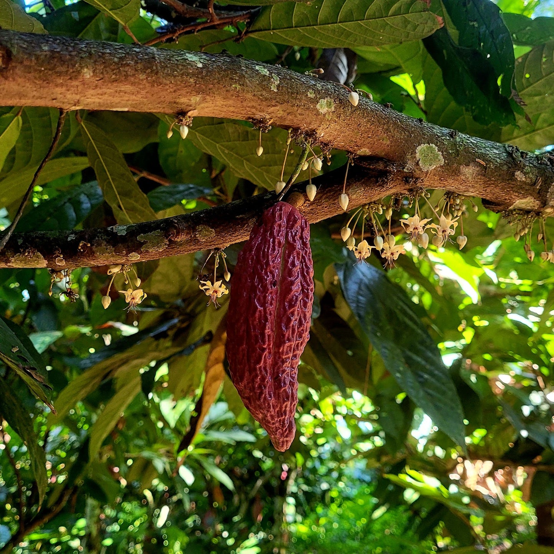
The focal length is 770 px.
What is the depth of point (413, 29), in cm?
47.9
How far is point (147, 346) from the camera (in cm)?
76.1
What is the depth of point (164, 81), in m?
0.38
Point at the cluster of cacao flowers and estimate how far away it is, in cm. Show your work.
Pixel: (408, 225)
Edges: (342, 237), (475, 207)
Size in the image = √((475 − 342)² + (237 − 207)²) = 136 px
True size ≈ 9.1 cm
Distance = focal length × true size / size in the image = 770 × 9.1 / 136 = 51.5 cm
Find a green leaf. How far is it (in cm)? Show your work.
Pixel: (402, 343)
Edges: (349, 262), (464, 443)
Size in the image = √((464 − 349)² + (443 − 262)²) = 214 px
True size ≈ 18.3 cm
Distance = focal length × true size / size in the image = 770 × 18.3 / 214 = 65.8 cm
